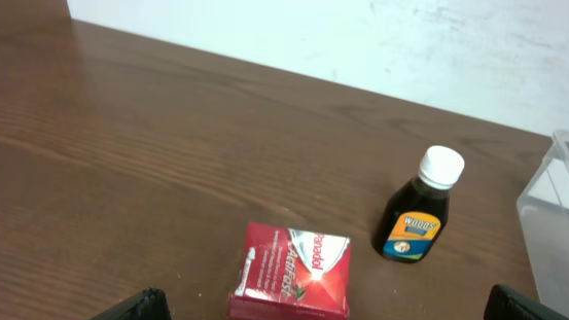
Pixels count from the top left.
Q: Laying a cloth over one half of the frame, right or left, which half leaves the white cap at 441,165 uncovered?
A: left
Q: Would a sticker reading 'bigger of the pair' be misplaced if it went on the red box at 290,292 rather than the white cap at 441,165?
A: no
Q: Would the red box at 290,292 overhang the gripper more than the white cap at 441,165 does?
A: yes
